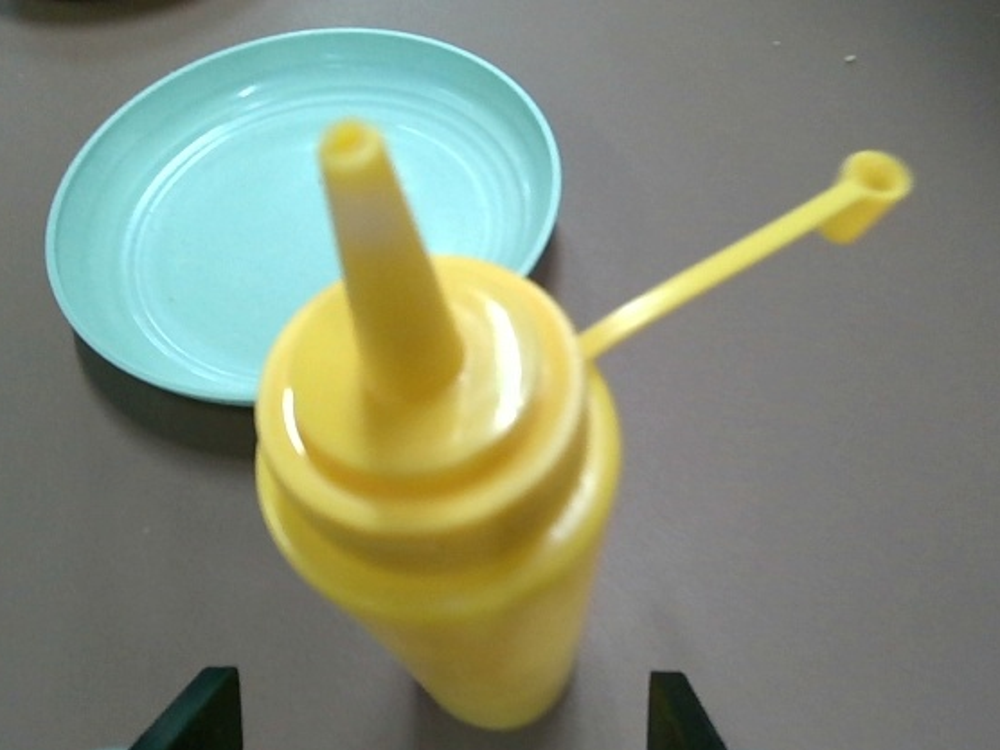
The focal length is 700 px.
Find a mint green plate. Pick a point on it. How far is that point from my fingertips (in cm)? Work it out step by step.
Where the fingertips would meet: pixel (451, 688), depth: about 16.4 cm
Mint green plate: pixel (187, 198), depth: about 29.7 cm
Ahead = object depth - fingertip depth = 29.7 - 16.4 = 13.3 cm
Right of the fingertips: about -12.2 cm
Down from the fingertips: about -16.1 cm
Straight-line distance = sqrt(ahead^2 + right^2 + down^2) = sqrt(13.3^2 + (-12.2)^2 + (-16.1)^2) = 24.2 cm
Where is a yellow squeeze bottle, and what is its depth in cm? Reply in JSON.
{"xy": [439, 502], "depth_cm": 7.2}
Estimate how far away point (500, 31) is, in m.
0.356
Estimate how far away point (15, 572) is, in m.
0.228
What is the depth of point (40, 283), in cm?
28.9
